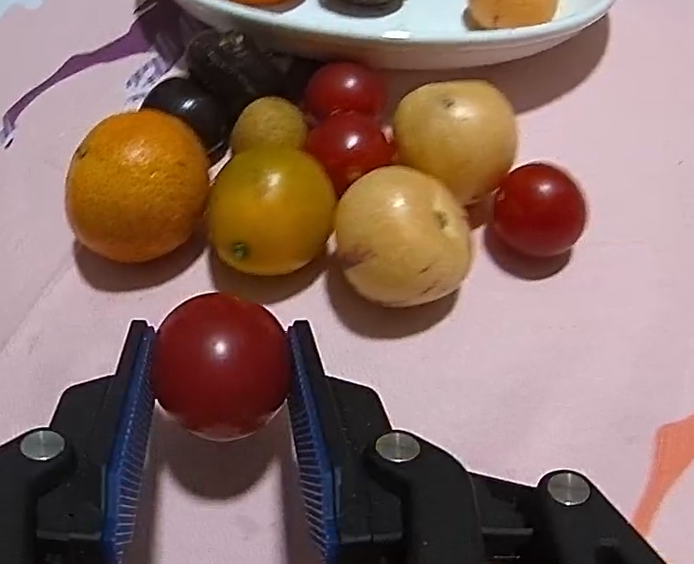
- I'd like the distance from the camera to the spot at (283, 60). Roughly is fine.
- 22 centimetres
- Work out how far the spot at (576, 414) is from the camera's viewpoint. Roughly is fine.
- 15 centimetres
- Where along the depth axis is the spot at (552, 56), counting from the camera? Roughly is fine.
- 24 centimetres
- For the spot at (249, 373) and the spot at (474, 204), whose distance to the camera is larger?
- the spot at (474, 204)
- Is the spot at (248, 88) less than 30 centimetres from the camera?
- yes
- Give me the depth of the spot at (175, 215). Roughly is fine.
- 15 centimetres
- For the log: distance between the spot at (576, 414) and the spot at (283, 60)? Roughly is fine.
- 17 centimetres
